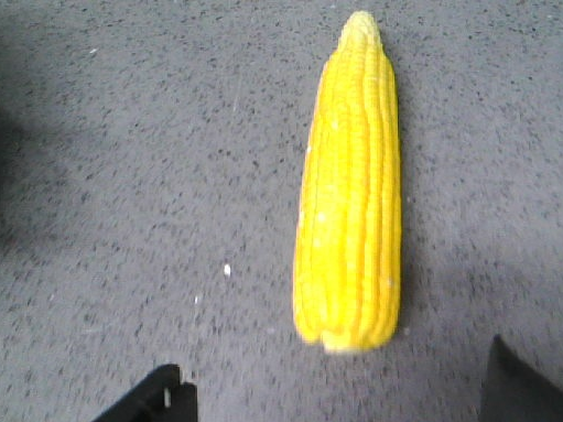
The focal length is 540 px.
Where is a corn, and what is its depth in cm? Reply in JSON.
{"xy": [347, 241], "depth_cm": 24.9}
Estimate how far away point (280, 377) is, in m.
0.277
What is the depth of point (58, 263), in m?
0.302
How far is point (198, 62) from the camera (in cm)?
33.7
